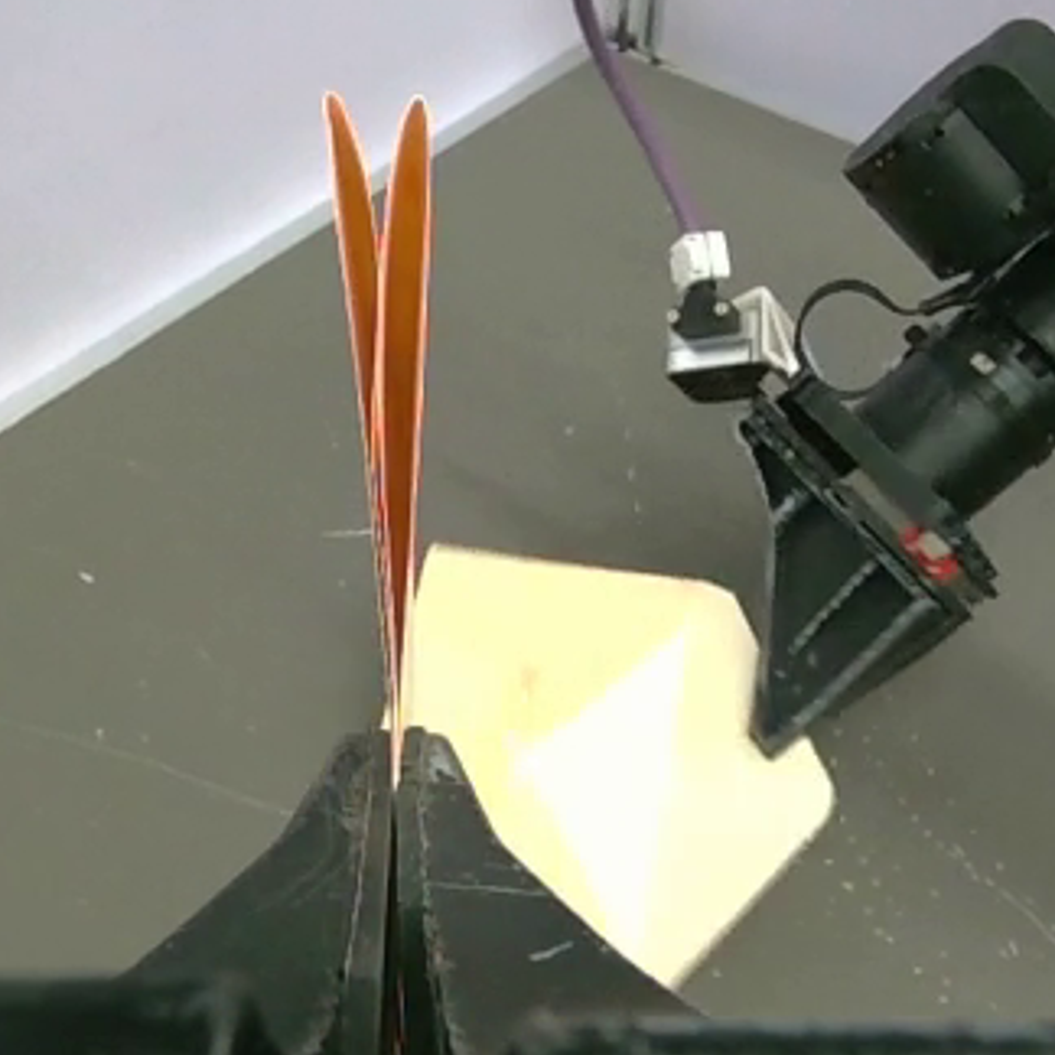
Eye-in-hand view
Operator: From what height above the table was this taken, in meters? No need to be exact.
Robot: ~0.46 m
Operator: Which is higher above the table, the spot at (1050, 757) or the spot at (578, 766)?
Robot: The spot at (578, 766)
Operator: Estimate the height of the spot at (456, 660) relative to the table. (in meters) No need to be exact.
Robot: ~0.03 m
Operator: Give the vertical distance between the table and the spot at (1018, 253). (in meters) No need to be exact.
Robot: ~0.19 m
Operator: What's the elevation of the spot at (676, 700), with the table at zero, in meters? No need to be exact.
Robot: ~0.05 m
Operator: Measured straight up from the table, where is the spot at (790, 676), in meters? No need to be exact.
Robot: ~0.08 m
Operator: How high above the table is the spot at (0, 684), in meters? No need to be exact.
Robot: ~0.00 m
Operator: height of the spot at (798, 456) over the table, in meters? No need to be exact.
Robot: ~0.13 m
